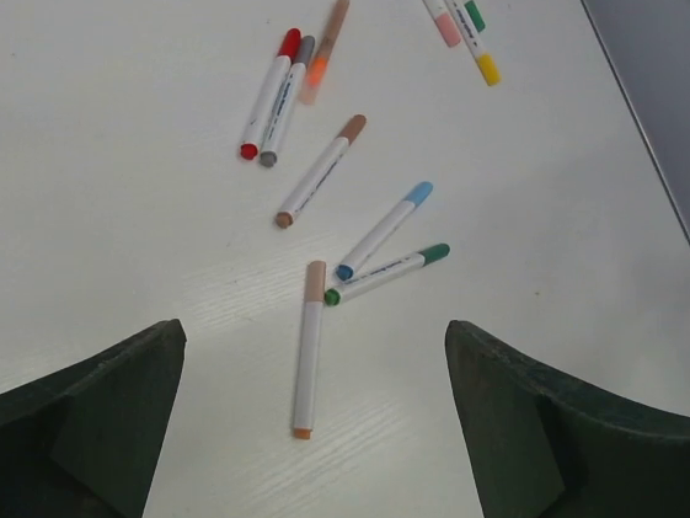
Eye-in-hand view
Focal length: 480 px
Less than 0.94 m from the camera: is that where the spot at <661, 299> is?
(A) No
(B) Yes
(B) Yes
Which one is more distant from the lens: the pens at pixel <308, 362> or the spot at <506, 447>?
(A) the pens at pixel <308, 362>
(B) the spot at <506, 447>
(A) the pens at pixel <308, 362>
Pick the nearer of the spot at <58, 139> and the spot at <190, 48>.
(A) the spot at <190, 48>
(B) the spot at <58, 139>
(B) the spot at <58, 139>
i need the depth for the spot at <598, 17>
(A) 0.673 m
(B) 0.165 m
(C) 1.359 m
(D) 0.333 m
(A) 0.673 m
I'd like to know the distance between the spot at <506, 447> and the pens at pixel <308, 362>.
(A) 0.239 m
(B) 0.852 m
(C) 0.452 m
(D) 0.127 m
(A) 0.239 m
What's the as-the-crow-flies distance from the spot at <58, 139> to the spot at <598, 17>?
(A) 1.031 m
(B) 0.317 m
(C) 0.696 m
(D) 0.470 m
(C) 0.696 m
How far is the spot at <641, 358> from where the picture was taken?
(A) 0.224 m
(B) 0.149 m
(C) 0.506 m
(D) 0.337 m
(C) 0.506 m
